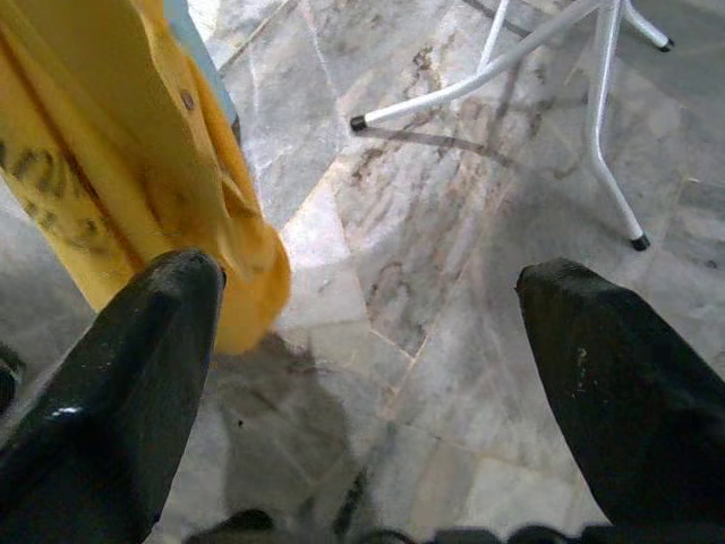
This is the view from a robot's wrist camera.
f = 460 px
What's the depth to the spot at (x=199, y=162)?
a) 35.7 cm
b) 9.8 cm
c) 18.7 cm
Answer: c) 18.7 cm
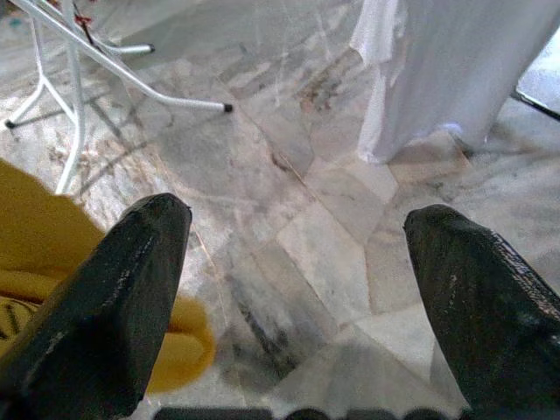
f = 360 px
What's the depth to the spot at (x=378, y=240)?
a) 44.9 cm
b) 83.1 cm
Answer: b) 83.1 cm
